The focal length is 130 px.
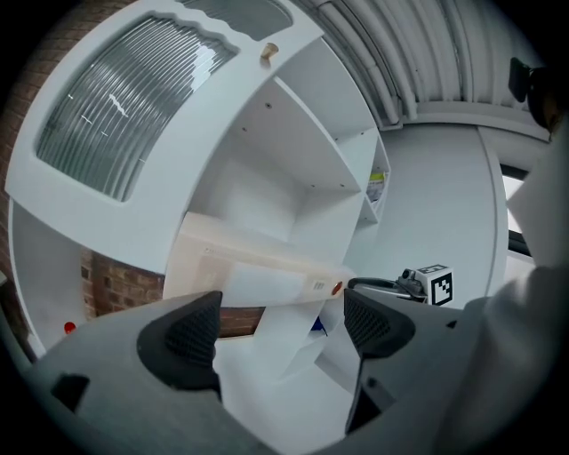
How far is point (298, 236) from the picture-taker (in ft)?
1.733

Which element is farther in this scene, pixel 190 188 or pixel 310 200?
pixel 310 200

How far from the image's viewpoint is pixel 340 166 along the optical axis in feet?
1.063

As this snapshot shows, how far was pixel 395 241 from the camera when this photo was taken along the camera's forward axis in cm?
75.6

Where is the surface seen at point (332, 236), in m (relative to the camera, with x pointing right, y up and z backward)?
(0.157, -0.032, -0.423)

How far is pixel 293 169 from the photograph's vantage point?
0.438m

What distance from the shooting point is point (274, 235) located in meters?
0.513

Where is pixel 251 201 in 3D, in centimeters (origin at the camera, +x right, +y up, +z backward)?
(-11.0, 8.4, -42.6)

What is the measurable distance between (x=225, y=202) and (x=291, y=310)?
0.442m

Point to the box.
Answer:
(257, 267)

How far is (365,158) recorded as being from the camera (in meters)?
0.421

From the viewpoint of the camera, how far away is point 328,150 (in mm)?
284

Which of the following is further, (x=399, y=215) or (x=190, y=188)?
(x=399, y=215)

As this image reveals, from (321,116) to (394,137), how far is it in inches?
41.36

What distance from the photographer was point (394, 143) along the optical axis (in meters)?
0.912

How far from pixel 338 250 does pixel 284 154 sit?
334mm

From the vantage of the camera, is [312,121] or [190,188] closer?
[190,188]

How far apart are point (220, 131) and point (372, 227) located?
0.689m
